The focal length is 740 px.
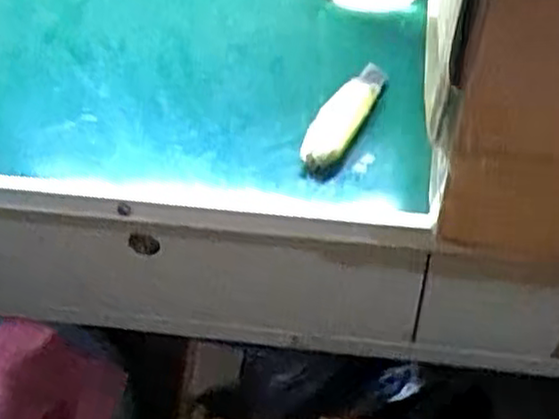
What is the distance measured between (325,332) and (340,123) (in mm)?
157

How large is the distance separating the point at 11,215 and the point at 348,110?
236 millimetres

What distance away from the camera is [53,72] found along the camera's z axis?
52.7 centimetres

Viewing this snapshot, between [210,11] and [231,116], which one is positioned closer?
[231,116]

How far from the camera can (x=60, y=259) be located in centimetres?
52.1

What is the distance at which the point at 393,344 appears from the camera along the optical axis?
525 millimetres

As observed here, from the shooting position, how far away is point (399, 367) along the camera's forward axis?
31.33 inches

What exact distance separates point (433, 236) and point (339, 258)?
7.7 cm

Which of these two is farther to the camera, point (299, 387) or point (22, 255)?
point (299, 387)

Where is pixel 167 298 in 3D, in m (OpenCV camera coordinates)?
(-0.081, 0.064, 0.529)

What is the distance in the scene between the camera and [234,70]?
529mm

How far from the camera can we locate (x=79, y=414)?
0.807 metres

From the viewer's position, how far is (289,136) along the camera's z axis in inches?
18.12

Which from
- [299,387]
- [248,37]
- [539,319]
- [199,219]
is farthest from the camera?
[299,387]

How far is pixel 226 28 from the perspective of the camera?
1.896 feet

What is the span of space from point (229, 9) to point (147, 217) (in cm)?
23.9

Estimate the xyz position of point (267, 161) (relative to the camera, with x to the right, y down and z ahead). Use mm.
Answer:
(-8, -29, 454)

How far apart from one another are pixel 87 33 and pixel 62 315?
0.214 meters

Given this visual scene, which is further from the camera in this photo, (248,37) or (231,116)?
(248,37)

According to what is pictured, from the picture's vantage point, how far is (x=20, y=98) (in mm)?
512

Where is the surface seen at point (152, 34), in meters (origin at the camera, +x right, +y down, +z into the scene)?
(-0.099, -0.137, 0.576)

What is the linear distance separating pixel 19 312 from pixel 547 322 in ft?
1.265

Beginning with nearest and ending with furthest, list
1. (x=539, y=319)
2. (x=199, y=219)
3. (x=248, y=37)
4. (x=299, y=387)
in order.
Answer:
(x=199, y=219) → (x=539, y=319) → (x=248, y=37) → (x=299, y=387)
